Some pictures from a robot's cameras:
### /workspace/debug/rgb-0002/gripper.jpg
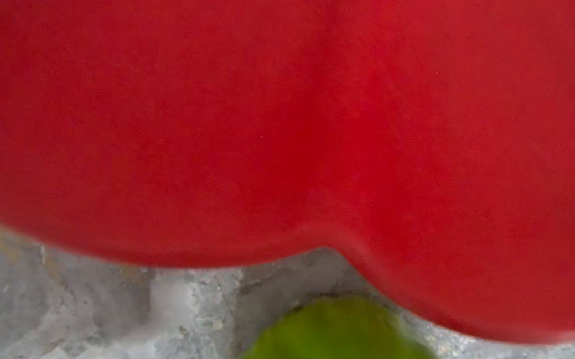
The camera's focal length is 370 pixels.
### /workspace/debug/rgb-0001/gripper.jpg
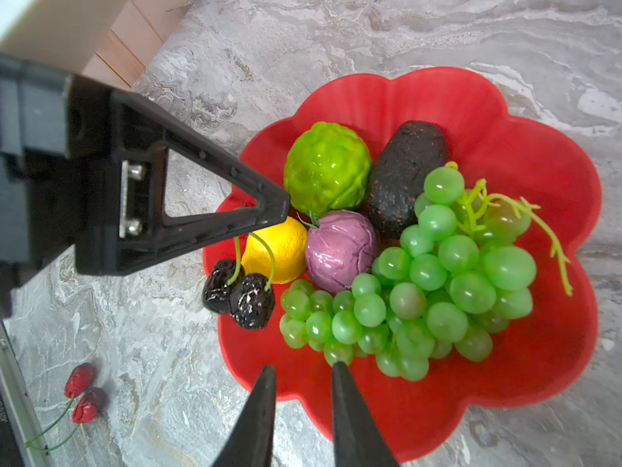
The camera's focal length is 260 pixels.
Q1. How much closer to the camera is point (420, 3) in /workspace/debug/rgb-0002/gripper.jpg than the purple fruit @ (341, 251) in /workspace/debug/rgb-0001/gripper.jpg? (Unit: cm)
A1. 8.7 cm

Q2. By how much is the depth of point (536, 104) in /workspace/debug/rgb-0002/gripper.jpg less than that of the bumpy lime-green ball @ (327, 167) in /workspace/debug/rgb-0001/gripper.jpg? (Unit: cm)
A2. 10.4 cm

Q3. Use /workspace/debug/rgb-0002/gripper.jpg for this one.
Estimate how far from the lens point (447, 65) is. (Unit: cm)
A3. 8.0 cm

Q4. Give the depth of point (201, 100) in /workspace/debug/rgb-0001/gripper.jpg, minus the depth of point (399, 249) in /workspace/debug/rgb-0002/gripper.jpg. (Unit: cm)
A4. 33.9 cm

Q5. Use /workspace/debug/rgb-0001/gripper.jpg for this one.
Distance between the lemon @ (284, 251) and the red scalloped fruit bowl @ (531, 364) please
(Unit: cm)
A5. 14.8 cm

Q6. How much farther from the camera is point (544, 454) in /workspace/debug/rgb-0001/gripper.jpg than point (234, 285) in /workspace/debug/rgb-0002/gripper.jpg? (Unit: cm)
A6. 3.6 cm

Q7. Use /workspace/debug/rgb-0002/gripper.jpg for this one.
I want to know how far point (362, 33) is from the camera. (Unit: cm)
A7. 7.7 cm

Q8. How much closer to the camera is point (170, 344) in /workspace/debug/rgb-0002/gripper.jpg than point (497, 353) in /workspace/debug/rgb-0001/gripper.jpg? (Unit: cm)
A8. 2.5 cm

